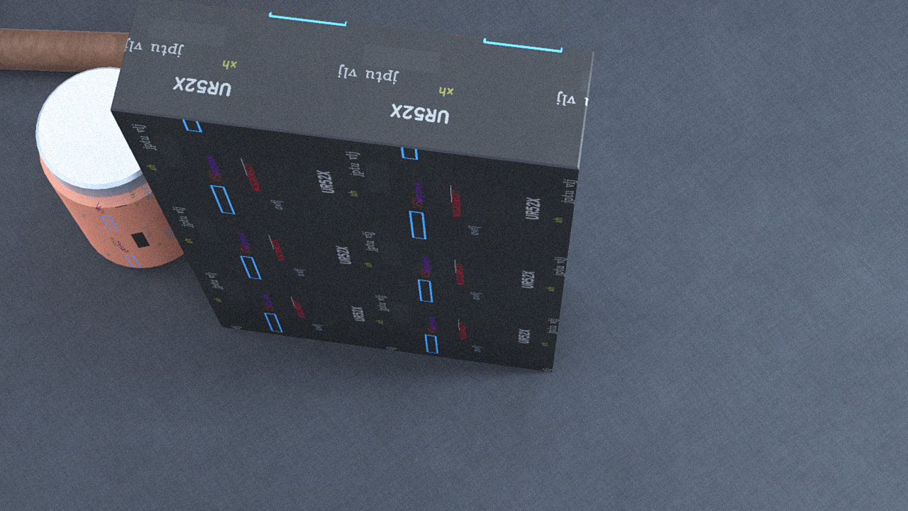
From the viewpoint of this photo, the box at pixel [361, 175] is 66.9 cm away.
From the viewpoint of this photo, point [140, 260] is 91.1 cm away.
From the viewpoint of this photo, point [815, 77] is 96.2 cm away.
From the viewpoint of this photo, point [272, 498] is 87.8 cm away.
